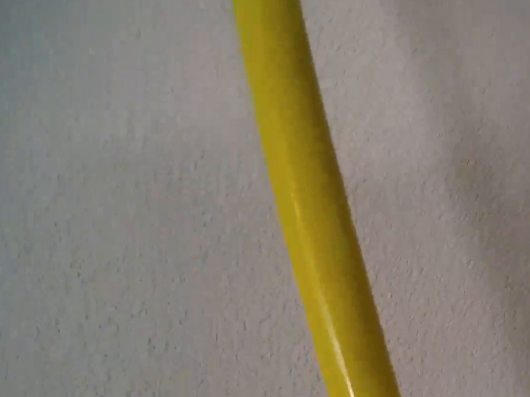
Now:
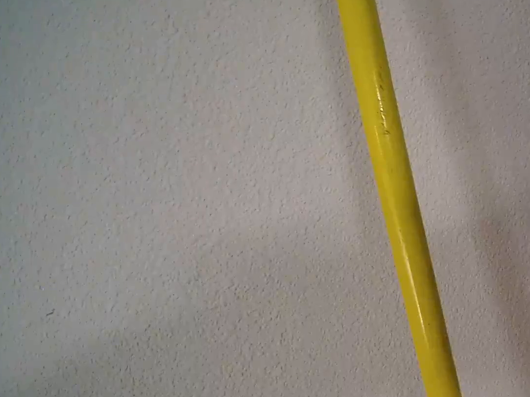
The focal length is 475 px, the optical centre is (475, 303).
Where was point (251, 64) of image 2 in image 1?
out of view
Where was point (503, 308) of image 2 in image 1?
[500, 299]
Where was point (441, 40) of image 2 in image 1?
out of view
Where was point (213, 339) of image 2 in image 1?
[51, 347]
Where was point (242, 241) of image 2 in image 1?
[88, 192]
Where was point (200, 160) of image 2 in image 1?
[39, 77]
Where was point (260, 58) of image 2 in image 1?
out of view
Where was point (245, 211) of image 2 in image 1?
[92, 147]
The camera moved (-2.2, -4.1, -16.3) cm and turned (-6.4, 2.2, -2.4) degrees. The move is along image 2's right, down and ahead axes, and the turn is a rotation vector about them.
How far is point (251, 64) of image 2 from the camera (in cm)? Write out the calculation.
In image 1: out of view, so can't triangulate
Depth ≈ 33.4 cm
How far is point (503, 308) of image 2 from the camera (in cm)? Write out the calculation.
In image 1: (500, 299)
Lens distortion: small
Corrected for the turn = (500, 299) rotated by (6.4, -2.2, 2.4) degrees = (483, 246)
Shift in y = 246 - 308 = -62 px
Pixels from centre = 246 - 303 = -57 px
Depth = (focal length · move down - pixels from centre · move ahead) / shift = (475 · (-4.1) - (-57) · (-16.3)) / (-62) = (-1947.5 - 929.1) / (-62) = -2876.6 / (-62) = 46.4 cm
